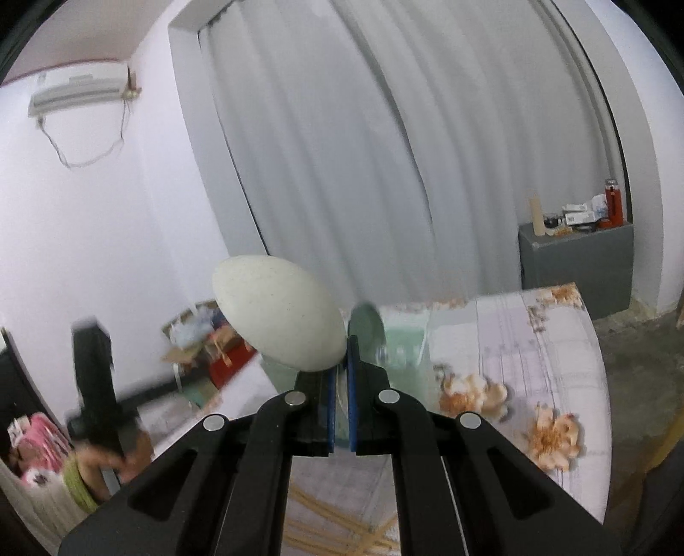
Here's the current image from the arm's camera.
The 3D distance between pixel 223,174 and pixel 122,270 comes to eighty-seven centimetres.
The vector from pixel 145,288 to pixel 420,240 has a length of one hundred sixty-three centimetres.
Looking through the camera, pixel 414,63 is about eighty-three centimetres away.
